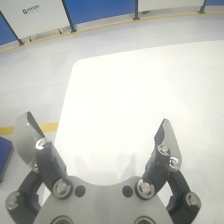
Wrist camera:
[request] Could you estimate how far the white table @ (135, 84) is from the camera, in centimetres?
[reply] 38.4 centimetres.
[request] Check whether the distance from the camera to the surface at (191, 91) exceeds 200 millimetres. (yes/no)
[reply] Yes.
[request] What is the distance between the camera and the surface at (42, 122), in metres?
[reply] 1.158 metres.
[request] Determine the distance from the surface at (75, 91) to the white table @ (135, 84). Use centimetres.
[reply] 21.2 centimetres.
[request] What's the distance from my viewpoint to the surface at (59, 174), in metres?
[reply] 0.067 metres.
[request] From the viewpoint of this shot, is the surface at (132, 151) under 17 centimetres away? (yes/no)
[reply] No.
